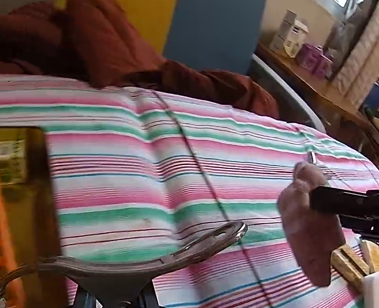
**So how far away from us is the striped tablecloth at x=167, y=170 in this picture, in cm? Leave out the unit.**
34.4

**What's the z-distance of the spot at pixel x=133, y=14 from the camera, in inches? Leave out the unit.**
33.2

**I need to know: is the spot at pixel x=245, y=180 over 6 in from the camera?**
yes

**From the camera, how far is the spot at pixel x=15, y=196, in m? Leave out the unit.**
0.219

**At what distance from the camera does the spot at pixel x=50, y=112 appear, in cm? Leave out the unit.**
33.3

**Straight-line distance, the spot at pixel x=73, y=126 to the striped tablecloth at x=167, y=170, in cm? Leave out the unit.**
12.5

